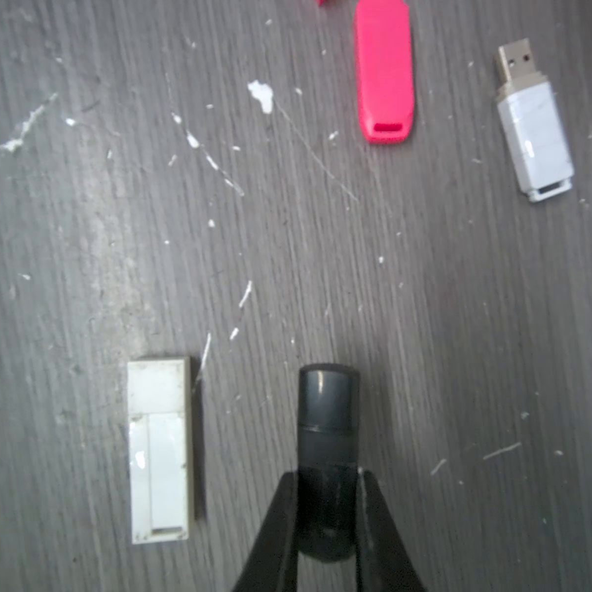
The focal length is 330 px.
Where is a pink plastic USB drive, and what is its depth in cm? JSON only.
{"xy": [383, 19], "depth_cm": 11.1}
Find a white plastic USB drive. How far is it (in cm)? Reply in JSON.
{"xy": [527, 107], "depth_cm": 12.0}
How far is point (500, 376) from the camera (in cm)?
12.9
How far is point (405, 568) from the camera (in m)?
0.07
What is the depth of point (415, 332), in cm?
12.4
